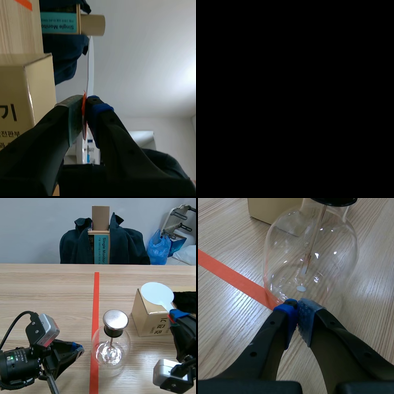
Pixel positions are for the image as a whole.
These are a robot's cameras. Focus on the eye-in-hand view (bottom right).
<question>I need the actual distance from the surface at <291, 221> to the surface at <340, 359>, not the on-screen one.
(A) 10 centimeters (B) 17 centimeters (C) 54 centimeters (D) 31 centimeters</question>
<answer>(B)</answer>
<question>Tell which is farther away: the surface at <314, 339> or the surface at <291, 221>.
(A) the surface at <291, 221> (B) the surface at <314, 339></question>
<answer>(A)</answer>
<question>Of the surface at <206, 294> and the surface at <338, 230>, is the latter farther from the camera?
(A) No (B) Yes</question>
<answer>(B)</answer>
